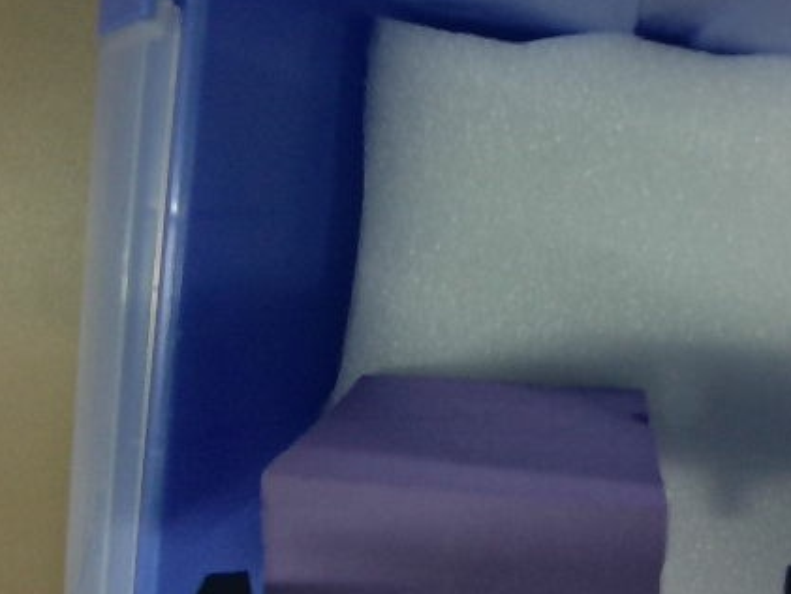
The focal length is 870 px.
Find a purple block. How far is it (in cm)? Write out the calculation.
Location: (463, 562)
Endpoints: (263, 552), (661, 555)
Size in the image = √((661 − 263)² + (555 − 552)²) = 398 px
Real size ≈ 5.8 cm
Depth = focal length × real size / size in the image = 870 × 5.8 / 398 = 12.7 cm
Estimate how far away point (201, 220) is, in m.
0.148
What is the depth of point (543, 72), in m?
0.171
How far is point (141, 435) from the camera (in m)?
0.153
